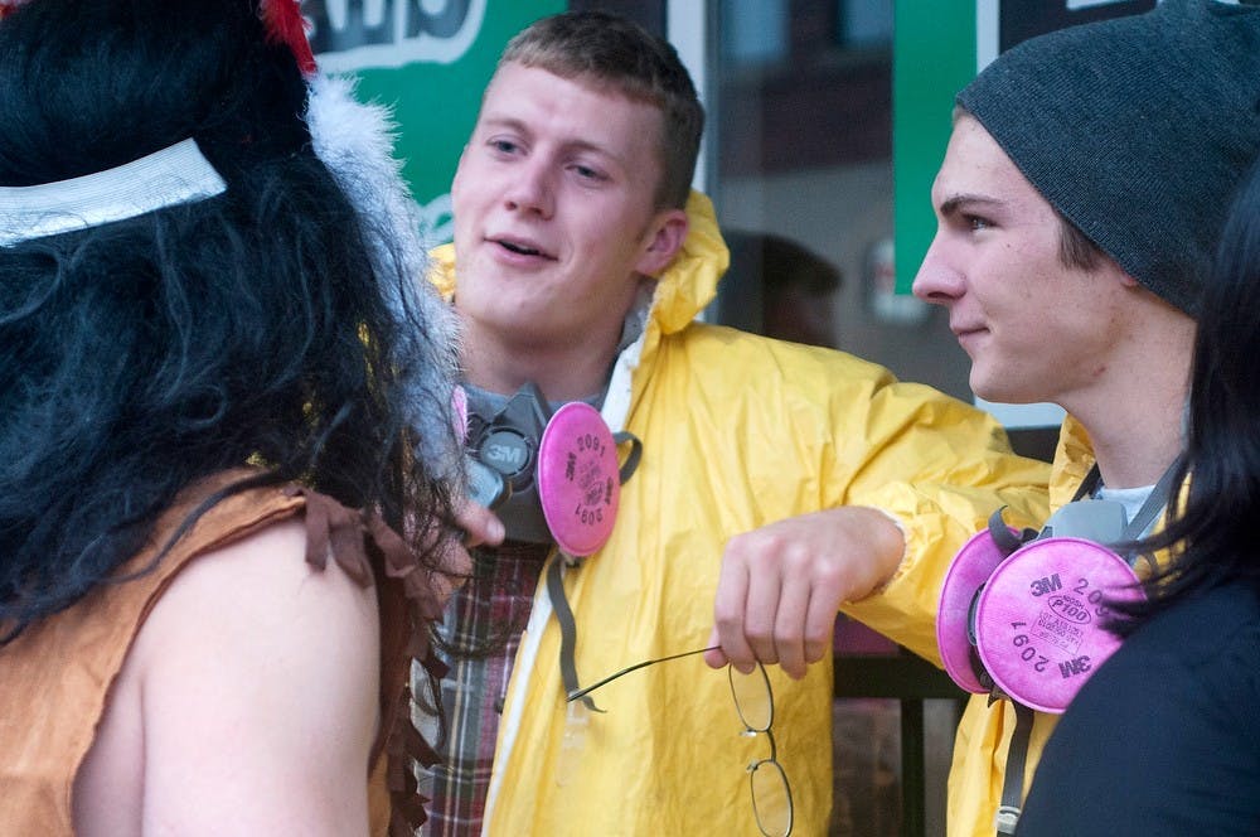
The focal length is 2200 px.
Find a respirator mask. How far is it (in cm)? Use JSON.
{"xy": [1035, 606], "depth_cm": 121.8}
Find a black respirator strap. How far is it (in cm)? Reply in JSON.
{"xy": [565, 629], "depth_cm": 151.0}
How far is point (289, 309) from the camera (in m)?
0.983
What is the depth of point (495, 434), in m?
1.563
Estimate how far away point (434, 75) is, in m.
2.002
